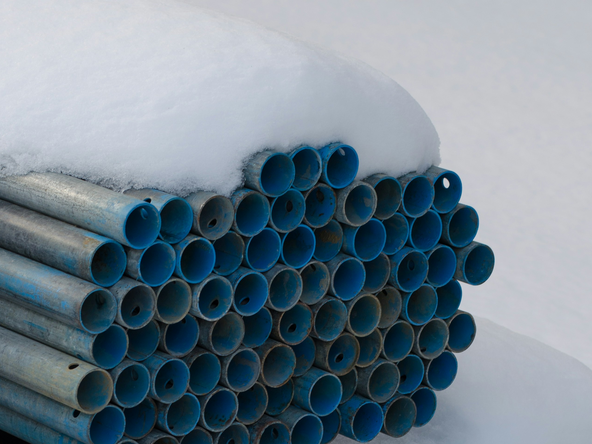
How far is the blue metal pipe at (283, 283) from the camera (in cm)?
366.6
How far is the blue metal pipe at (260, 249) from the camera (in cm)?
361.1
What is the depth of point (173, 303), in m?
3.48
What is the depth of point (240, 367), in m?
3.69
